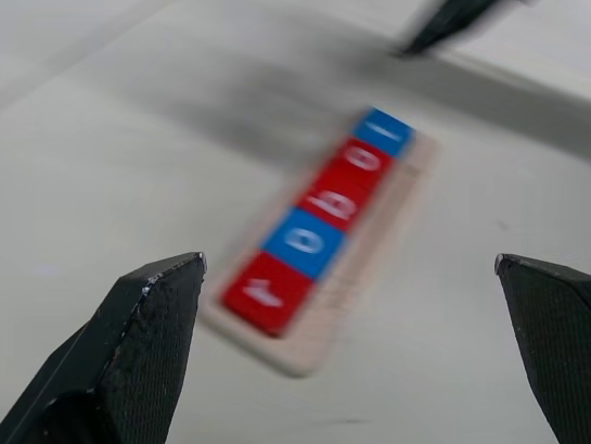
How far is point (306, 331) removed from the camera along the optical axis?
17.9 centimetres

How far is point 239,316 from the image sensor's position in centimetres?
17.8

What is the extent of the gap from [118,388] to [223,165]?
0.578 feet

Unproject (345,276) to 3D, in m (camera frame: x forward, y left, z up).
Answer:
(0.197, -0.023, -0.025)

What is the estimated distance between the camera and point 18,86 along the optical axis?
0.241 meters

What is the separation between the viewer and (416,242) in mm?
217

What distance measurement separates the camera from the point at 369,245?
0.210 meters

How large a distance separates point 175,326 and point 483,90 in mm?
291

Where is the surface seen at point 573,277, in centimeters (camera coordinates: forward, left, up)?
(7.5, -5.0, -1.0)

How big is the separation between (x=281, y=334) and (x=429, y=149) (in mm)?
151

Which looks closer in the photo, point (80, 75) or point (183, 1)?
point (80, 75)

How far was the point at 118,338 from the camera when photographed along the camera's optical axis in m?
0.063

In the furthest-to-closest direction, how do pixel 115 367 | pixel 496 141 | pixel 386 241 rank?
pixel 496 141 → pixel 386 241 → pixel 115 367

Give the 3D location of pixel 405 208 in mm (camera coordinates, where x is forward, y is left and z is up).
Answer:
(228, -59, 7)

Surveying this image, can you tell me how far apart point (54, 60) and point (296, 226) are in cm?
18.0

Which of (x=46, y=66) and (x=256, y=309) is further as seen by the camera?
(x=46, y=66)

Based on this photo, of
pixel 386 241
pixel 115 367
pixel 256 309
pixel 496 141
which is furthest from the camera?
pixel 496 141

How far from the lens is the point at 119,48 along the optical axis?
0.272 meters

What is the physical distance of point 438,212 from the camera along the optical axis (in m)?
0.231

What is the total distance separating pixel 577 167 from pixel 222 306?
0.241m

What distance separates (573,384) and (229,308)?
13.3 centimetres

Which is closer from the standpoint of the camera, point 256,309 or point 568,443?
point 568,443

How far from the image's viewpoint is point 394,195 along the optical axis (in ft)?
0.759
